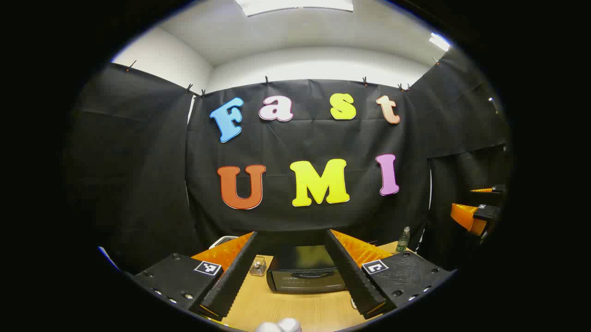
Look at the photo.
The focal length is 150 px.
the black electric oven at (304, 274) depth value: 33.6 centimeters
the spot at pixel (323, 88) z-depth: 90.2 centimeters
the spot at pixel (297, 201) observed depth: 77.7 centimeters
